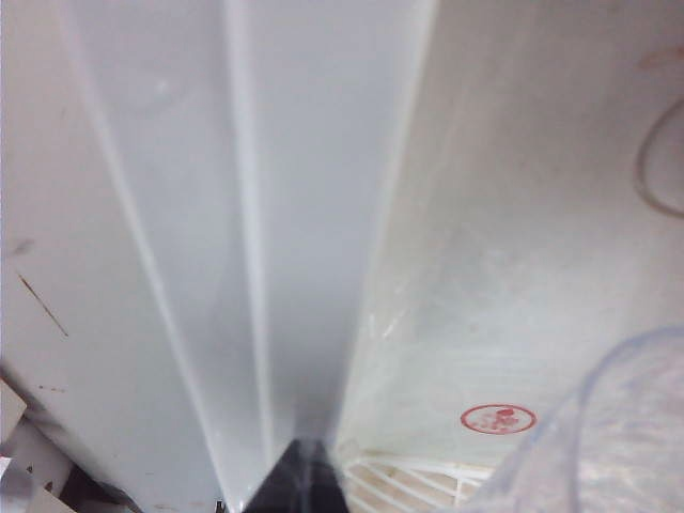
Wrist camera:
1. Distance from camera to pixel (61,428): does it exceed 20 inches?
No
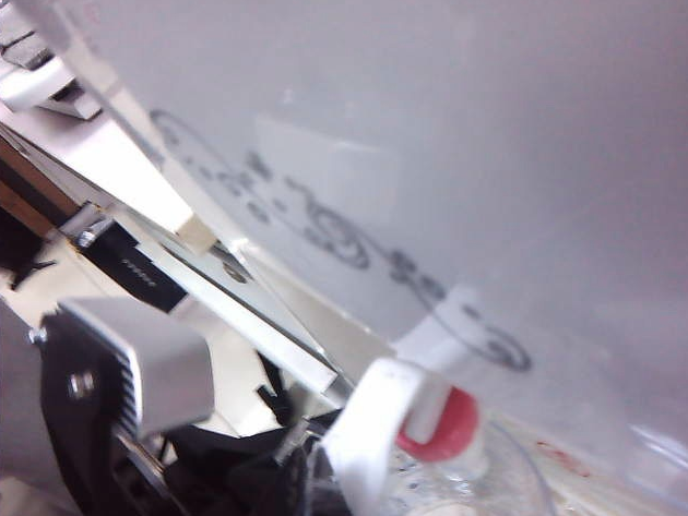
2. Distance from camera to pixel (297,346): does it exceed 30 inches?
No
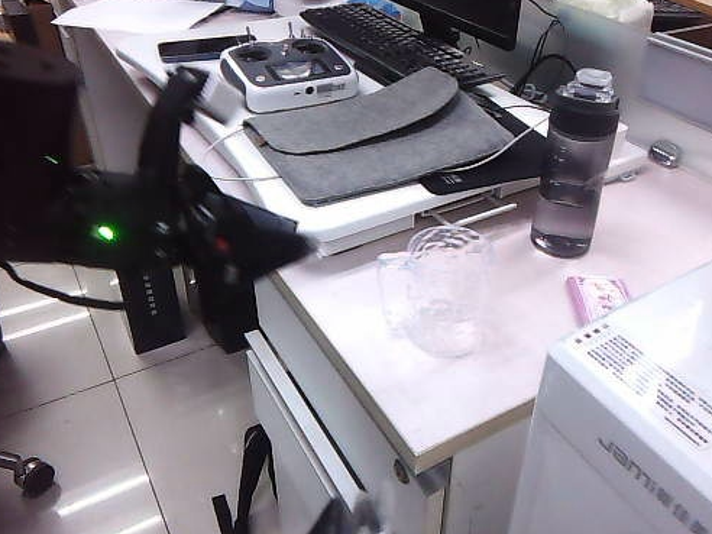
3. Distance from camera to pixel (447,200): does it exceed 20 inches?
Yes
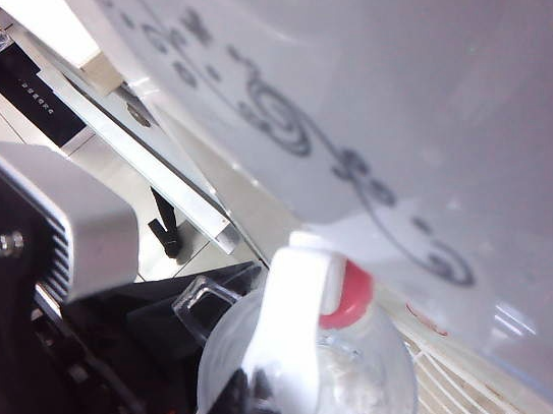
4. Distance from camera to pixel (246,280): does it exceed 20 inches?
No
